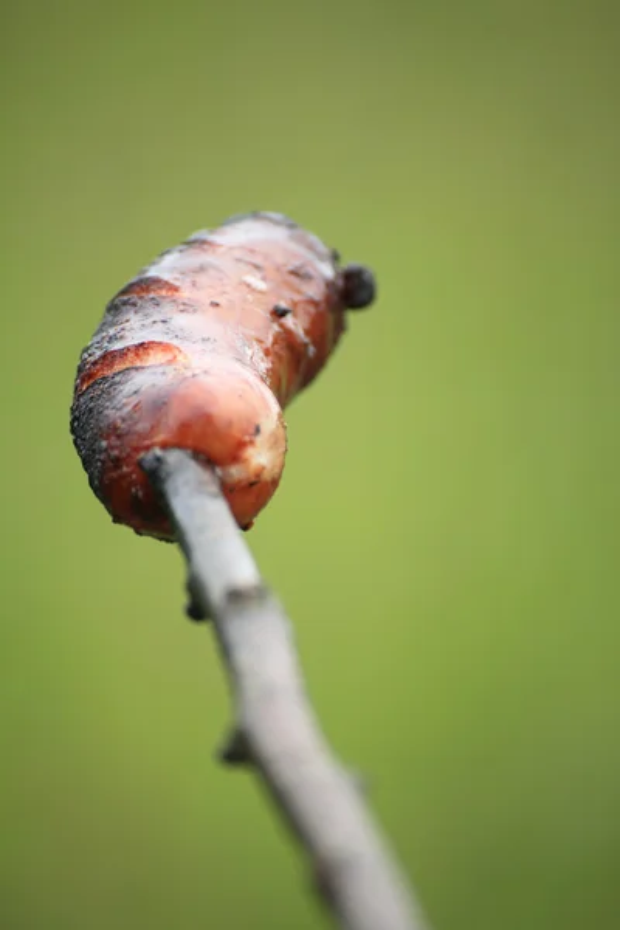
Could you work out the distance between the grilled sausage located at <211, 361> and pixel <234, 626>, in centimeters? Just about 8.1 centimeters.
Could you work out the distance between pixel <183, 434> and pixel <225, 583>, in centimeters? Just about 5.2 centimeters.
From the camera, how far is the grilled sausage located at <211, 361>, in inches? Roughly 11.8 inches from the viewpoint.
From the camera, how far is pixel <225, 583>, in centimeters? About 23.6 centimeters.
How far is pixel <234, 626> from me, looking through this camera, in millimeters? 228 millimeters.
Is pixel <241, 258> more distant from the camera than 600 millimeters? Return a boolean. false
